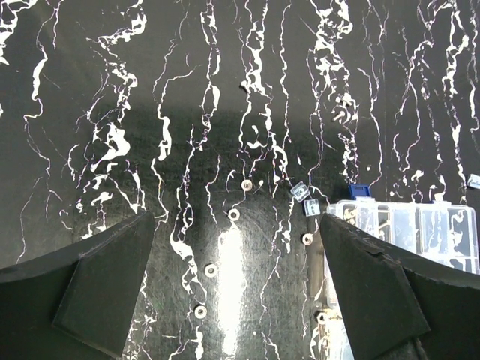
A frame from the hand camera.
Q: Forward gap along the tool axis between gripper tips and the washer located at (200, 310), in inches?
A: 0.8
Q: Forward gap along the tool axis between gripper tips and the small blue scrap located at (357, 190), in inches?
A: 5.9
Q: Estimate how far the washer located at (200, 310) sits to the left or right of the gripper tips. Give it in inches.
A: left 1.7
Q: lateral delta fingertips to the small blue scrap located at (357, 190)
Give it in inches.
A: right 5.8
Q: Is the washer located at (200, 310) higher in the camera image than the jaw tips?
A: no
